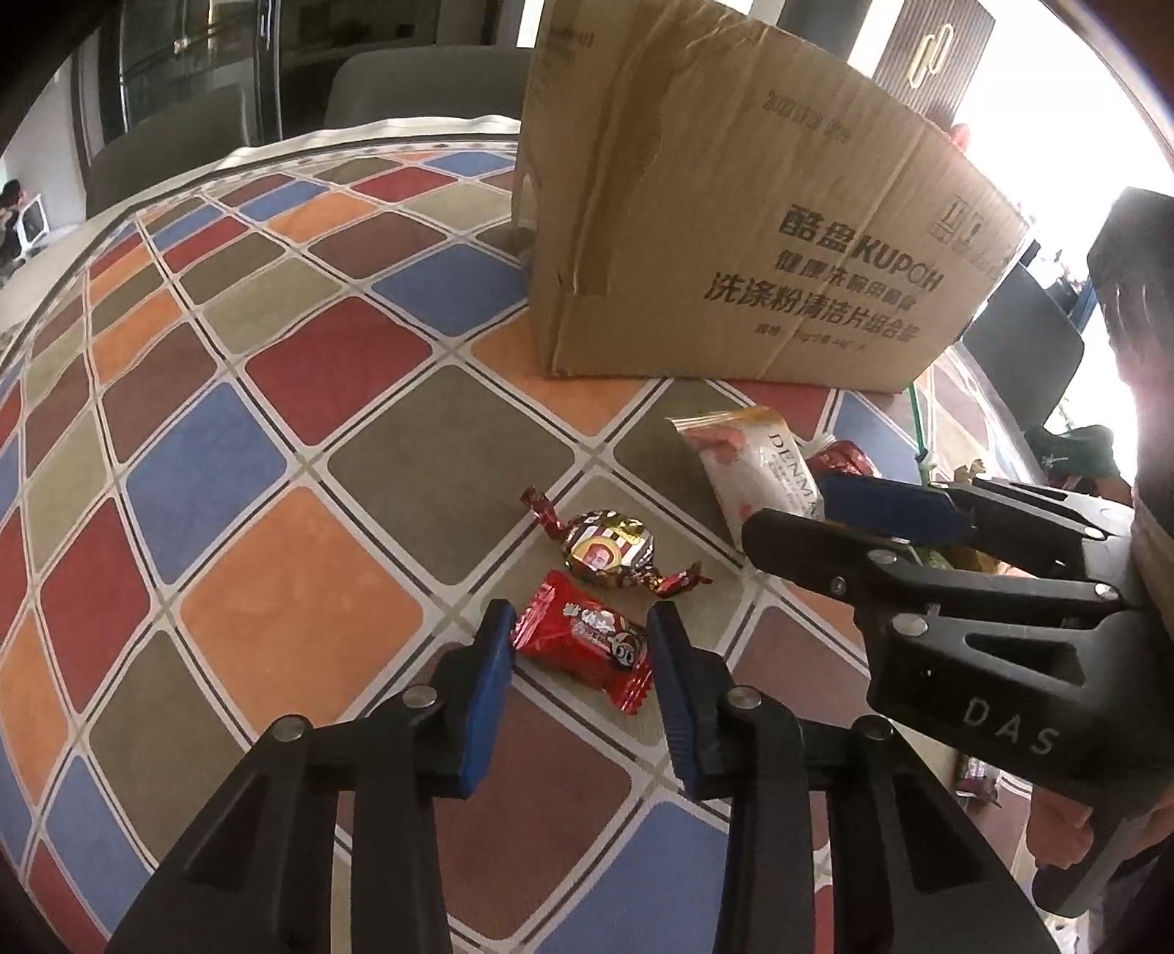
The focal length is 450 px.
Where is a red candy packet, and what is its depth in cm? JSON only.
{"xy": [580, 646], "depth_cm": 11.4}
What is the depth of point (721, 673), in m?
0.09
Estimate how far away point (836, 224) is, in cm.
11.8
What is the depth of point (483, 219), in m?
0.24
